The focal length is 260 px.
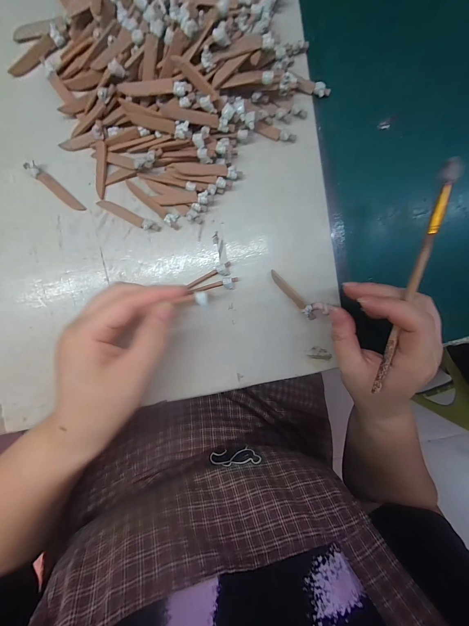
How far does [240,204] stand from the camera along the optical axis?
0.789 ft

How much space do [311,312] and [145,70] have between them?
0.778ft

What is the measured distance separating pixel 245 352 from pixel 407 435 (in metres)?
0.19

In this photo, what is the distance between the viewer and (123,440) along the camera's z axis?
0.34m

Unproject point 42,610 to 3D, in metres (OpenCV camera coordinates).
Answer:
(-0.123, 0.190, 0.166)

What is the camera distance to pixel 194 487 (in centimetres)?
23.6

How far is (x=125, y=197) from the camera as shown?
0.777 ft

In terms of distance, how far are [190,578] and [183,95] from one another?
13.53 inches

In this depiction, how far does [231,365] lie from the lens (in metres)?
0.26

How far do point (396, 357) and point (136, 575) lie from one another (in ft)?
0.78

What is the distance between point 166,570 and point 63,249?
0.27 m

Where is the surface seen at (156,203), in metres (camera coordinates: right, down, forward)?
(-0.070, -0.098, 0.235)

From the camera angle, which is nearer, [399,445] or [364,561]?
[364,561]

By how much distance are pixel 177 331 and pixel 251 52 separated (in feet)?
0.76

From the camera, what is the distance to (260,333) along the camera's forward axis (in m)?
0.25

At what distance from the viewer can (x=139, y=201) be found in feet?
0.78

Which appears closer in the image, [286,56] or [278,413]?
[286,56]

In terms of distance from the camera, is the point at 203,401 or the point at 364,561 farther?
the point at 203,401

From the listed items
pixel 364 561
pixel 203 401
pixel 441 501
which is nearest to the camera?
pixel 364 561

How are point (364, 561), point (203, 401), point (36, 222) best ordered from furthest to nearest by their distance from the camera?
point (203, 401), point (36, 222), point (364, 561)

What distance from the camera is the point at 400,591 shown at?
0.608ft

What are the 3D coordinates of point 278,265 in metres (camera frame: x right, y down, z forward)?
(0.042, -0.045, 0.246)

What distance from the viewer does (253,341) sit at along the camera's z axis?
254mm
